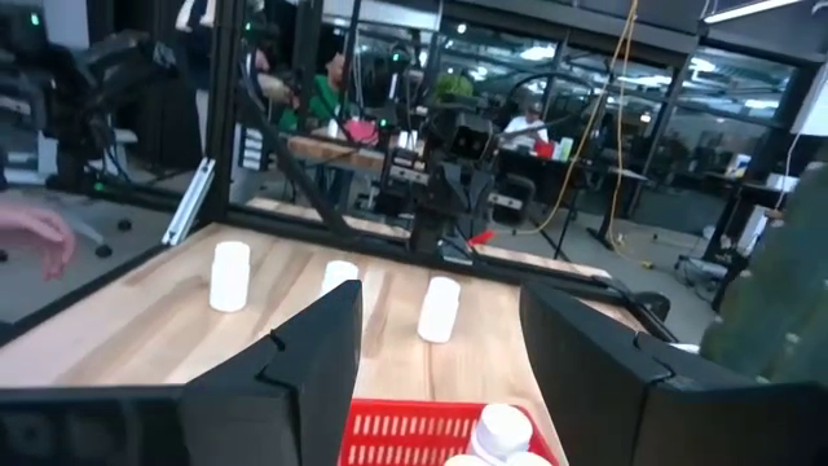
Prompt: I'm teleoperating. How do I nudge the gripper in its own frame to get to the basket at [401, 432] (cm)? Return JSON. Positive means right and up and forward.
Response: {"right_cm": -1.9, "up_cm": -19.4, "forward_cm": 14.5}

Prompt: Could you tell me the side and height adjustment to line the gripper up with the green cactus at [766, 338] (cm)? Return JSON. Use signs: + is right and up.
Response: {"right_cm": 17.3, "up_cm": -7.2}

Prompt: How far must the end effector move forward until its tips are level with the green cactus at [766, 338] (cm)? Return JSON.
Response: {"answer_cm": 8.8}

